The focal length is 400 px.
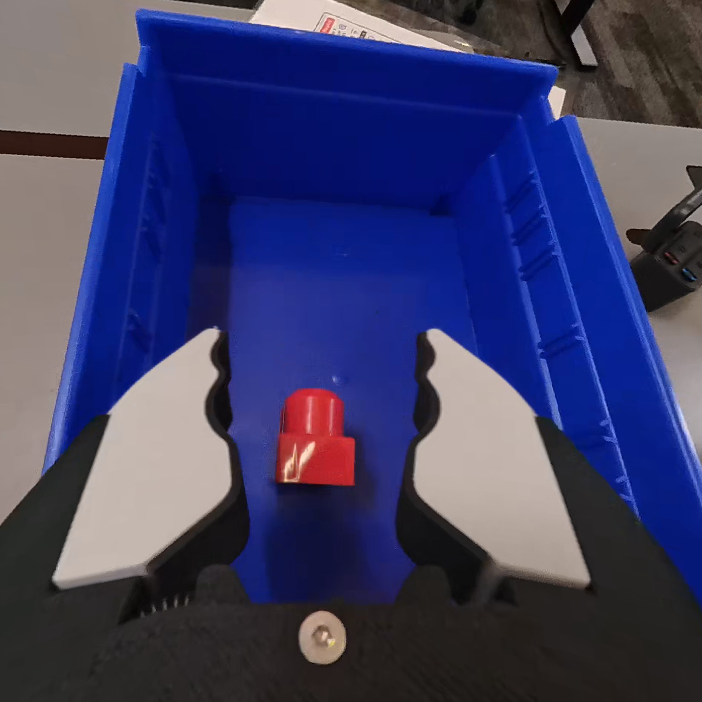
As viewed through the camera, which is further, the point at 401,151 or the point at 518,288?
the point at 401,151

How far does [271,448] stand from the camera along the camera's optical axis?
0.218 metres

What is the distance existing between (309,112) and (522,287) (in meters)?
0.155

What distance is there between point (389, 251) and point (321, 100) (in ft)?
0.332

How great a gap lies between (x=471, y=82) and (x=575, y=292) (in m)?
0.126

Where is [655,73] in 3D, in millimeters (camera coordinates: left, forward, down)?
(-1286, 1842, -1185)

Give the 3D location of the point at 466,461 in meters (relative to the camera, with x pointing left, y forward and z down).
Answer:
(-0.022, 0.080, 0.022)

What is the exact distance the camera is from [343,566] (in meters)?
0.205

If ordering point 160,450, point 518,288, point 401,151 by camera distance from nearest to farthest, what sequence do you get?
point 160,450 < point 518,288 < point 401,151

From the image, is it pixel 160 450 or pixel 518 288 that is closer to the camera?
pixel 160 450

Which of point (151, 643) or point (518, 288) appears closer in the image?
point (151, 643)

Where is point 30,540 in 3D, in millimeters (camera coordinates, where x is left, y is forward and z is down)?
(51, 61, 30)

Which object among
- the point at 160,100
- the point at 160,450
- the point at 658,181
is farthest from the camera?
the point at 658,181

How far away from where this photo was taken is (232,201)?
27.1 centimetres

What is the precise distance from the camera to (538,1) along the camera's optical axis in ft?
6.149

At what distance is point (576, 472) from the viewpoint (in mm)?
80

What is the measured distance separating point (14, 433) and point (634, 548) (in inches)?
9.93

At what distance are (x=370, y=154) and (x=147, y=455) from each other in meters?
0.236

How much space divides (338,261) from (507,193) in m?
0.110

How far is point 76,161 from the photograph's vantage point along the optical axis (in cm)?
26.0

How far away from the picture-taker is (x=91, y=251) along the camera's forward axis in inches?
5.25

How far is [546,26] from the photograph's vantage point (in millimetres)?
1811

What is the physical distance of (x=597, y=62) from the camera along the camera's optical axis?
70.28 inches
